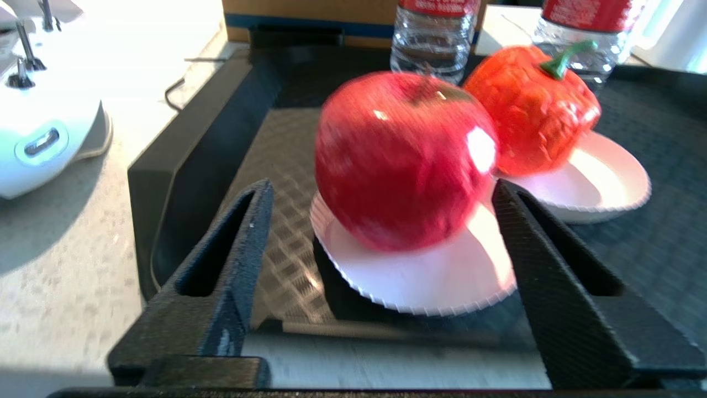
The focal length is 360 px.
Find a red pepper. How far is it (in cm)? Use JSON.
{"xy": [530, 110], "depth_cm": 18.4}
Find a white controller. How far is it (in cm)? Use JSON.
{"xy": [43, 122], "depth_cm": 17.1}
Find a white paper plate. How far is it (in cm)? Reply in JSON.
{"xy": [419, 282], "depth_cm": 15.3}
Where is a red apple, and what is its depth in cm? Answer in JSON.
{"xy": [406, 160], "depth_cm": 12.5}
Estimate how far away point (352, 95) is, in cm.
13.4
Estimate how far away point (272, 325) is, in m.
0.14
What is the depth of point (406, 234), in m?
0.14
